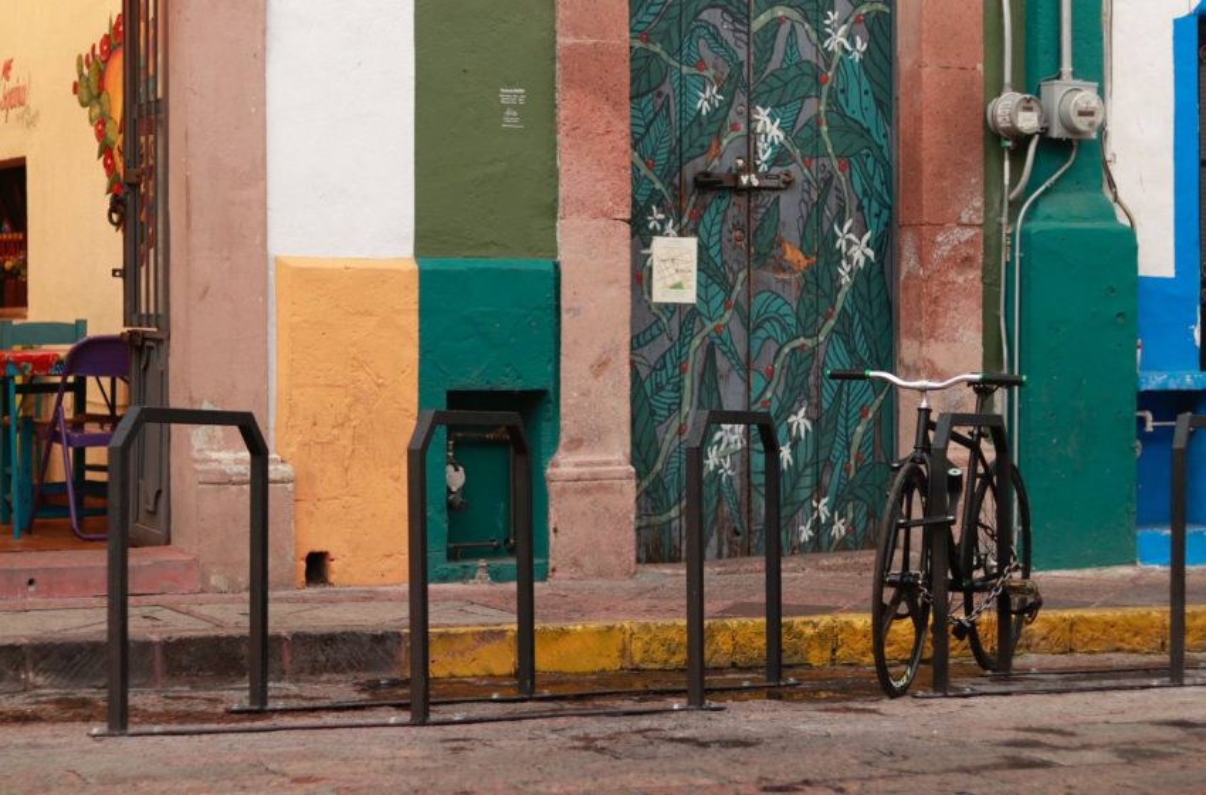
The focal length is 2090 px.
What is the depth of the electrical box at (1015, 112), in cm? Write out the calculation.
Edges: (986, 115), (1043, 115)
Real size ≈ 31.6 cm
Size in pixels = 1043 − 986 = 57 px
Distance from the camera = focal length × real size / size in pixels = 2090 × 31.6 / 57 = 1158.7 cm
